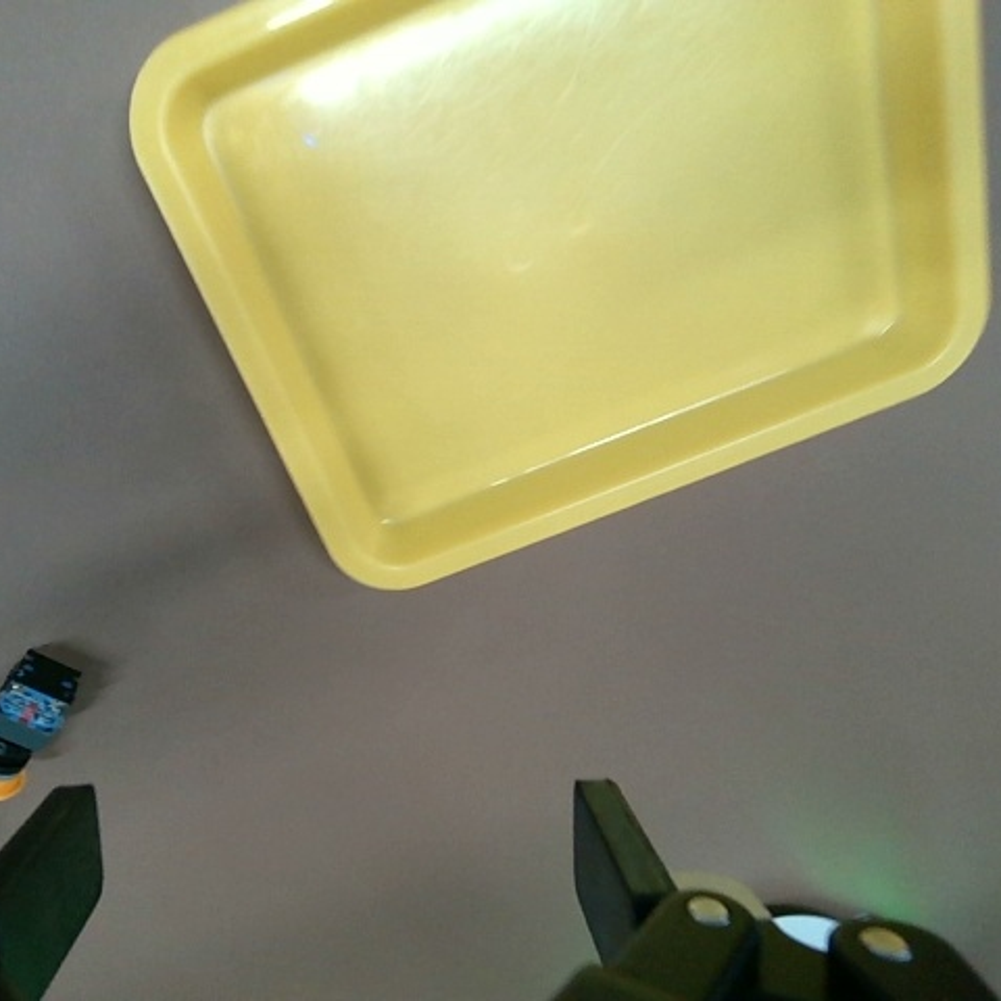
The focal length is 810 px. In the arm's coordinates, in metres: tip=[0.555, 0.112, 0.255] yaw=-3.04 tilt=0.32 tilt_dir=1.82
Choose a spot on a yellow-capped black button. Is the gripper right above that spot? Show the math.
Yellow-capped black button: pixel (23, 726)
Spot straight below the gripper: (335, 404)
Error right in the image ≈ -0.175 m
Error up in the image ≈ -0.165 m
Image right, in the arm's axes = (cos(yaw), sin(yaw)) = (cos(-3.04), sin(-3.04)) = (-0.995, -0.101)
Image up, in the arm's axes = (-sin(yaw), cos(yaw)) = (0.101, -0.995)
Move = error right · image right + error up · image up = -0.175 · (-0.995, -0.101) + (-0.165) · (0.101, -0.995) = (0.157, 0.182) m
New position = tip + move = (0.555, 0.112) + (0.157, 0.182) = (0.712, 0.294) m
Length of the move = √(0.157² + 0.182²) = 0.240 m
Lined up (within 0.02 m)? 0.240 ≥ 0.02, so no
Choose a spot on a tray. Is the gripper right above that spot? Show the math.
Tray: pixel (595, 270)
Spot straight below the gripper: (335, 404)
Error right in the image ≈ 0.124 m
Error up in the image ≈ 0.062 m
Image right, in the arm's axes = (cos(yaw), sin(yaw)) = (cos(-3.04), sin(-3.04)) = (-0.995, -0.101)
Image up, in the arm's axes = (-sin(yaw), cos(yaw)) = (0.101, -0.995)
Move = error right · image right + error up · image up = 0.124 · (-0.995, -0.101) + 0.062 · (0.101, -0.995) = (-0.117, -0.074) m
New position = tip + move = (0.555, 0.112) + (-0.117, -0.074) = (0.438, 0.038) m
Length of the move = √((-0.117)² + (-0.074)²) = 0.138 m
Lined up (within 0.02 m)? 0.138 ≥ 0.02, so no
